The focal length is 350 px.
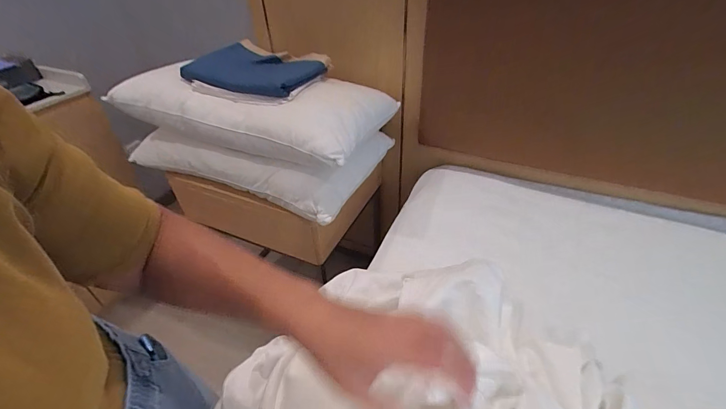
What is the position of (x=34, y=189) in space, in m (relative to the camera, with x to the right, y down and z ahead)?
(-0.203, -0.009, 0.213)

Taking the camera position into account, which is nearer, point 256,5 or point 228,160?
point 228,160

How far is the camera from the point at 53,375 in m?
0.189

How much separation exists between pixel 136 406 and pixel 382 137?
0.840m

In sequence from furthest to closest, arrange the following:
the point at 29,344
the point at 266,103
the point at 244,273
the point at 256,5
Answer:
the point at 256,5
the point at 266,103
the point at 244,273
the point at 29,344

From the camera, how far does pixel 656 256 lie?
0.834 meters

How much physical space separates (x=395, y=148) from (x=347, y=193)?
1.372 ft

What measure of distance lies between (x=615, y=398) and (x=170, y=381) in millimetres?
523

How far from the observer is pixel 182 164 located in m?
1.016

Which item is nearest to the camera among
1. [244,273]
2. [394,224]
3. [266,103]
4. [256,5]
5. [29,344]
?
[29,344]

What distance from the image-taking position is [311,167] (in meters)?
0.814

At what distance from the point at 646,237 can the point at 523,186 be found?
12.46 inches

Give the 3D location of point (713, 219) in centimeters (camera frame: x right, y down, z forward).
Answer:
(87.8, 3.8, 86.4)

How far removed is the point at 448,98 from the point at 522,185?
1.207ft

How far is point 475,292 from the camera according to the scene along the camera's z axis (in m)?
0.516

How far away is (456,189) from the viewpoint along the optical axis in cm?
99.8

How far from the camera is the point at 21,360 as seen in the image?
174 mm

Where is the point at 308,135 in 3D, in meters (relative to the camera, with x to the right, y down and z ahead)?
(-0.121, -0.154, 0.770)

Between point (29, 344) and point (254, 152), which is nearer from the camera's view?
point (29, 344)

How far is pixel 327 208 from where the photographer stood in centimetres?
85.9

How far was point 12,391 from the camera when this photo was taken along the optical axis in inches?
6.61

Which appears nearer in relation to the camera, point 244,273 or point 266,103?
point 244,273

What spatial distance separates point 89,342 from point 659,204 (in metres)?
1.204
